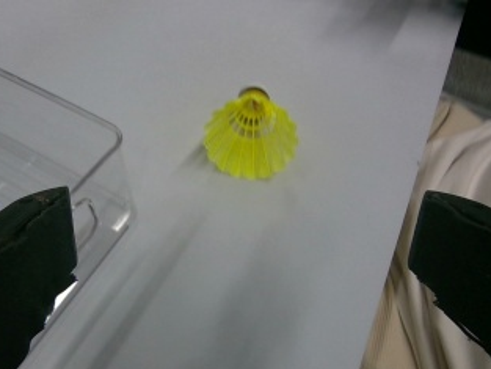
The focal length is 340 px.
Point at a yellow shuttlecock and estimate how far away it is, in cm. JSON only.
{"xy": [250, 142], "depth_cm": 25.6}
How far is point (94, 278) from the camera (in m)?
0.21
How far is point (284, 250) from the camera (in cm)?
22.3
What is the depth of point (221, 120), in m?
0.24
